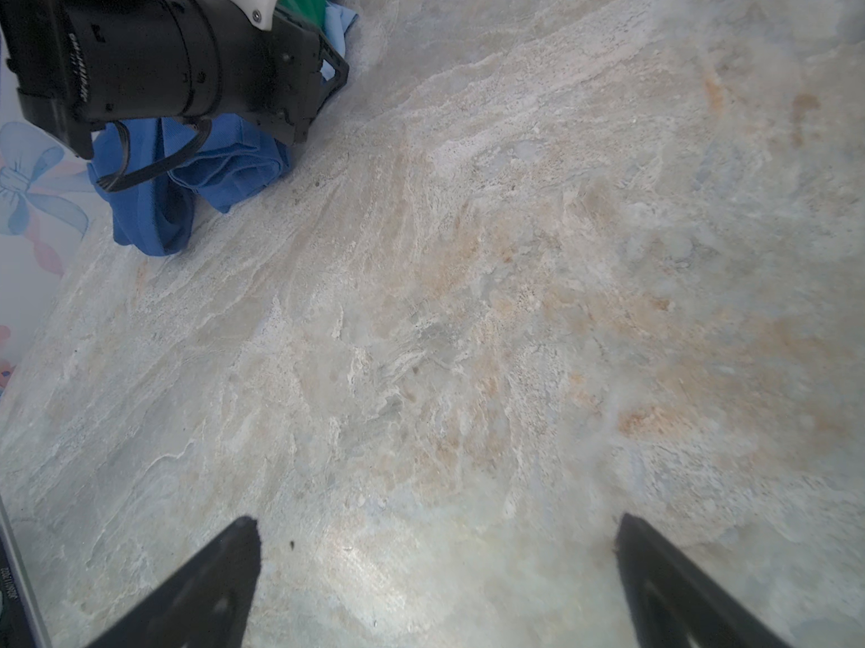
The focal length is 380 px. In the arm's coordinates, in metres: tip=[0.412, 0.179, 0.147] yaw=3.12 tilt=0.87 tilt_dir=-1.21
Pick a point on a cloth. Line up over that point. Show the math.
Cloth: pixel (241, 159)
Spot straight below the gripper: (534, 492)
Error right in the picture ~ -0.227 m
Error up in the picture ~ 0.255 m
Picture right, in the arm's axes = (cos(yaw), sin(yaw)) = (cos(3.12), sin(3.12)) = (-1.000, 0.022)
Picture up, in the arm's axes = (-sin(yaw), cos(yaw)) = (-0.022, -1.000)
Move = error right * picture right + error up * picture up = -0.227 * (-1.000, 0.022) + 0.255 * (-0.022, -1.000) = (0.221, -0.260) m
Target = tip + move = (0.412, 0.179) + (0.221, -0.260) = (0.633, -0.081) m
Length of the move = sqrt(0.221**2 + (-0.260)**2) = 0.341 m
Lined up to begin with (within 0.02 m)? 0.341 >= 0.02, so no
